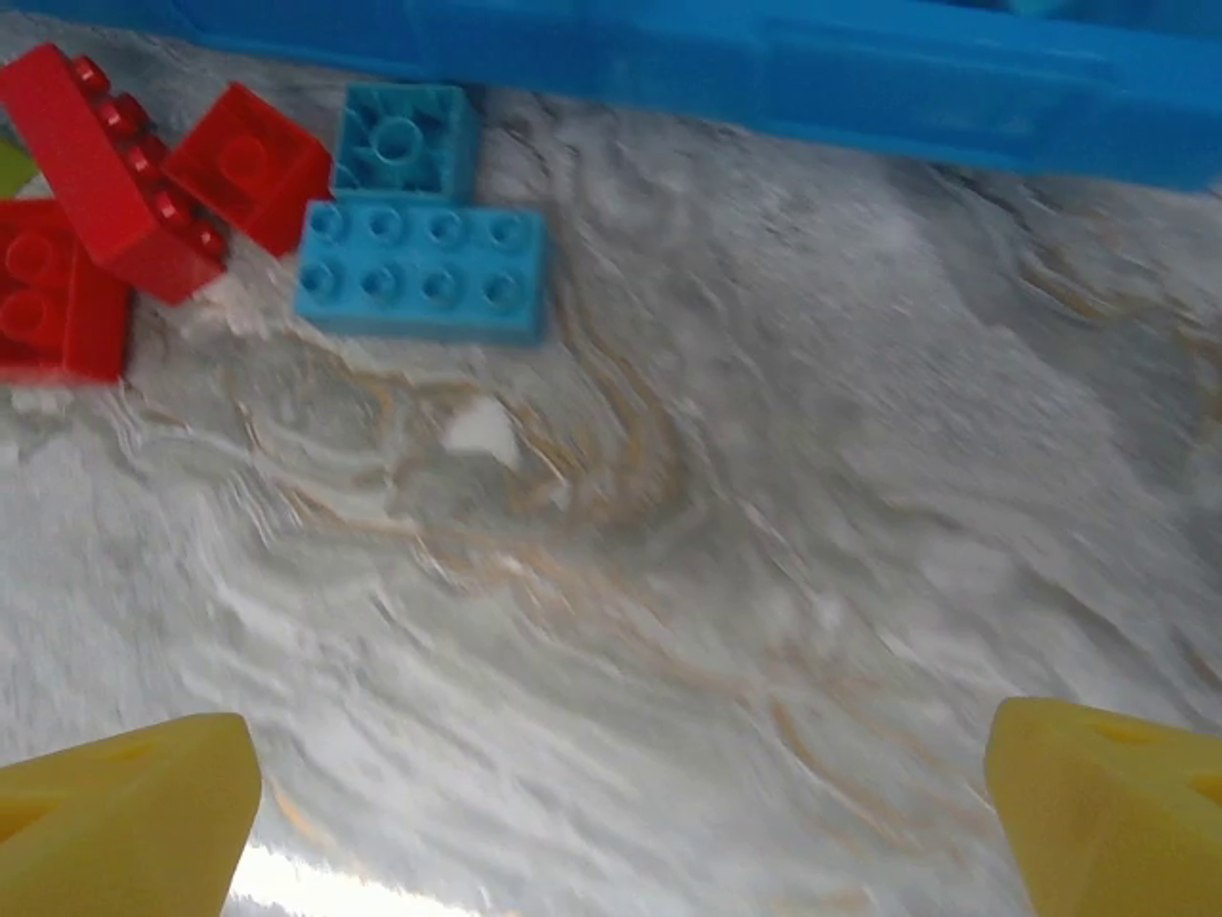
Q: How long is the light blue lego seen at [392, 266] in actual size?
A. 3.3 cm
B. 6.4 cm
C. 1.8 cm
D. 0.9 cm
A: B
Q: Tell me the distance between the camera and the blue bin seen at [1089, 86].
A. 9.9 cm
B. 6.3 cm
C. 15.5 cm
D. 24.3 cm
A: C
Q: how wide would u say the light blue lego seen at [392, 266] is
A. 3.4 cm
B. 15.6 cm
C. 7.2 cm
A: A
